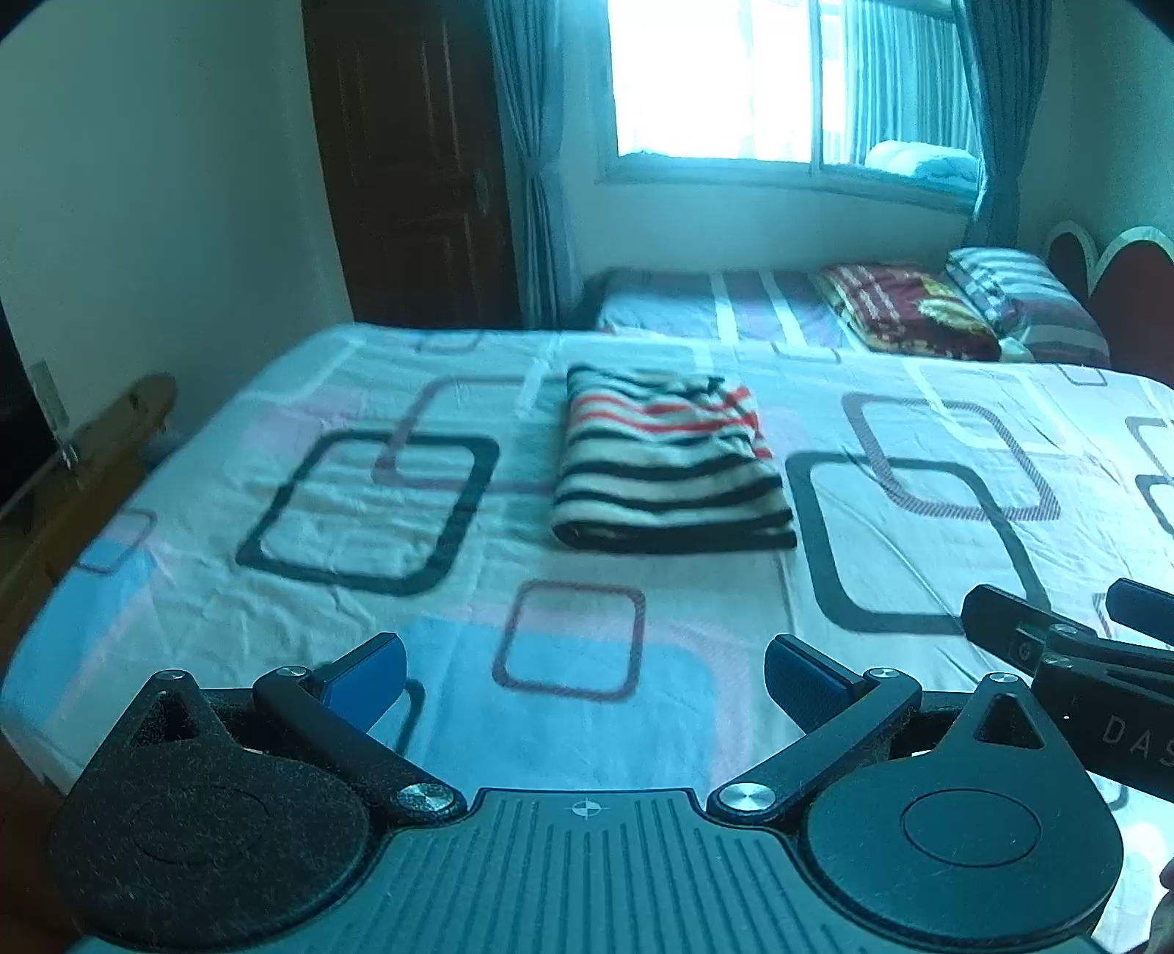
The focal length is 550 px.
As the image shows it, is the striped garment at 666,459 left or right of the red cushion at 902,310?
left
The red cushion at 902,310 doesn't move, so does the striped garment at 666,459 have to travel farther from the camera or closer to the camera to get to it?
farther
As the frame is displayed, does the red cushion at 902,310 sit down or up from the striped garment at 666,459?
up
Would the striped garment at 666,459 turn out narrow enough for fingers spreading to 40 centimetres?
yes
